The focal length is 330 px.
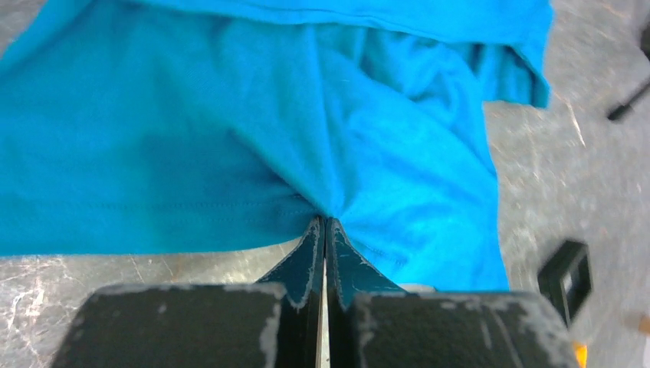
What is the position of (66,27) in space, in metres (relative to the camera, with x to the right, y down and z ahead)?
(-0.100, -0.060, 0.124)

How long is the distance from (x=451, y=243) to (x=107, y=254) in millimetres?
198

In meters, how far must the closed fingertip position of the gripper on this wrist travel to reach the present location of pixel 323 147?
0.039

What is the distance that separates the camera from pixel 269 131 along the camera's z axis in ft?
0.509

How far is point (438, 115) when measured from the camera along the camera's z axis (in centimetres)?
20.7

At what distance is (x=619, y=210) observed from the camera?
44.3 cm

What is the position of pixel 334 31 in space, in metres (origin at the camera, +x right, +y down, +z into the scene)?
(0.002, -0.080, 0.172)

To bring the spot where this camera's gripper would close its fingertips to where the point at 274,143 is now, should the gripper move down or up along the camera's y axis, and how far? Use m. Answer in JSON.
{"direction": "up", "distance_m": 0.038}

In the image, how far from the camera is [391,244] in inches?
7.62

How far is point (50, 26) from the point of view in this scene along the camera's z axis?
121mm

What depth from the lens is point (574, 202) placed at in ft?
1.208

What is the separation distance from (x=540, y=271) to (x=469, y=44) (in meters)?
0.250

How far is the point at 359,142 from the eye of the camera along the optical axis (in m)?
0.174

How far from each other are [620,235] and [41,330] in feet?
2.008

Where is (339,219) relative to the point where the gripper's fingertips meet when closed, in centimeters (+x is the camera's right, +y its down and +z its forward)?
(0.7, -0.1, 1.9)

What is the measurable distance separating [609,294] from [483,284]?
0.339 meters

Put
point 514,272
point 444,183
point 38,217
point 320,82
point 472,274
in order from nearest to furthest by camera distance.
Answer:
1. point 38,217
2. point 320,82
3. point 444,183
4. point 472,274
5. point 514,272

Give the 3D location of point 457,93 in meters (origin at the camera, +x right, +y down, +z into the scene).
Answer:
(0.084, -0.060, 0.217)

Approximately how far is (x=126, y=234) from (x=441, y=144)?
0.579 ft

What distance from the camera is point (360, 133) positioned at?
0.174 metres

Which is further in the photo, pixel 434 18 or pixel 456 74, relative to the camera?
pixel 456 74

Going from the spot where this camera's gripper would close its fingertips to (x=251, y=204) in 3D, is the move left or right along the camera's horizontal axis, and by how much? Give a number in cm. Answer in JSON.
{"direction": "left", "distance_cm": 3.7}

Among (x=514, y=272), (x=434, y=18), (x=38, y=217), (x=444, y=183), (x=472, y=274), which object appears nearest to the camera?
(x=38, y=217)

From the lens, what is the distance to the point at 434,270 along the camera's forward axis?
0.225 meters

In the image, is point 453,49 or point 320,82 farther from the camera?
point 453,49

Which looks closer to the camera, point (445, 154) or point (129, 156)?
point (129, 156)
